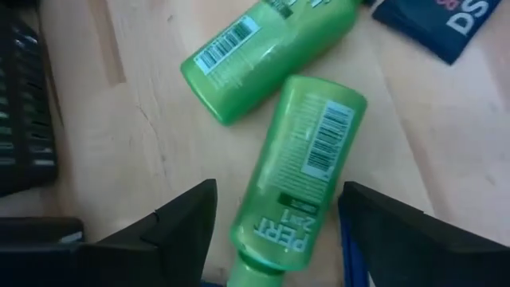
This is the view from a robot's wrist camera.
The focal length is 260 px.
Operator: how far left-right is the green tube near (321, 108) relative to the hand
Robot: 1.5 cm to the right
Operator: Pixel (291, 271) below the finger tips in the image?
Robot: yes
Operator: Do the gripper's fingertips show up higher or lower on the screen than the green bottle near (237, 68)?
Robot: lower
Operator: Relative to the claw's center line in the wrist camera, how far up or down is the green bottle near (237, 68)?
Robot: 4.8 cm up
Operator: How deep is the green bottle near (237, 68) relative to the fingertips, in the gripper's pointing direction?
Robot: roughly 2.1 cm
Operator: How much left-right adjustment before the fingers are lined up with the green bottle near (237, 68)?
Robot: 1.9 cm to the left
